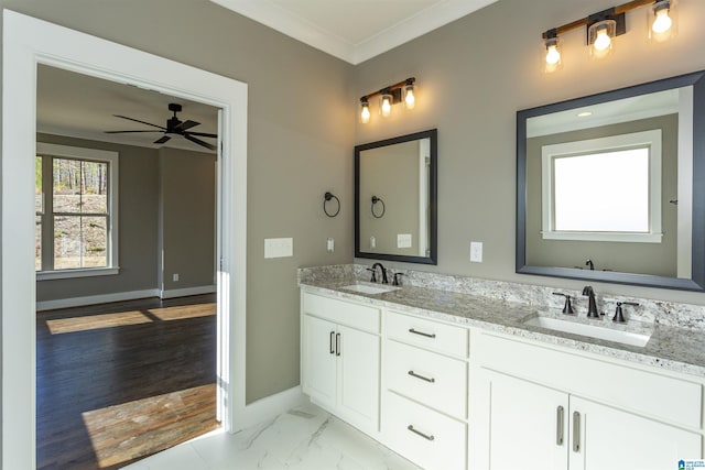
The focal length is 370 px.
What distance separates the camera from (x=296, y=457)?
2.09 m

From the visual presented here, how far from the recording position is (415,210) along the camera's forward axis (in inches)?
105

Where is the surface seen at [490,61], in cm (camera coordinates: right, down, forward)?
(84, -106, 223)

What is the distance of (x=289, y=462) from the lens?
2043mm

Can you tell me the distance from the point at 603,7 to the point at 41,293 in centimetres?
714

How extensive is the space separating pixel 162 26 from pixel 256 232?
1.28m

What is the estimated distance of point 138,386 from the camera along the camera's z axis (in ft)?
9.84

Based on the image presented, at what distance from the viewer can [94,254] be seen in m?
5.97

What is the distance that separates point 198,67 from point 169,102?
2429 millimetres

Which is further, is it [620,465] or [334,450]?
[334,450]

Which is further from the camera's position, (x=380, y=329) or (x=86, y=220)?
(x=86, y=220)

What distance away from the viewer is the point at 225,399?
2379mm

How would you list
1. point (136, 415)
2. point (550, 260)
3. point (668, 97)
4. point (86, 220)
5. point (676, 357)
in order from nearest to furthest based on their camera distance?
1. point (676, 357)
2. point (668, 97)
3. point (550, 260)
4. point (136, 415)
5. point (86, 220)

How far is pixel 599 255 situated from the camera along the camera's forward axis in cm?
183

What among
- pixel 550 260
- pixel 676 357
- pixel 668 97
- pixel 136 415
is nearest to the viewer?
pixel 676 357

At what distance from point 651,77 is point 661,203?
584mm

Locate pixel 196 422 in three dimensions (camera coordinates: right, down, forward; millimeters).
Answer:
(-1056, 1269, 2484)

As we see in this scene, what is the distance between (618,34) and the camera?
1752 millimetres

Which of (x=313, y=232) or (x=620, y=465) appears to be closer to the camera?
(x=620, y=465)

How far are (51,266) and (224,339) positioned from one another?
4.86 metres

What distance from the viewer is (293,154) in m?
2.66

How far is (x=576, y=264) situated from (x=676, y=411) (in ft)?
2.69

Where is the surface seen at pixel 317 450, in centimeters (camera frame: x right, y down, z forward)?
(-20, 127, 216)
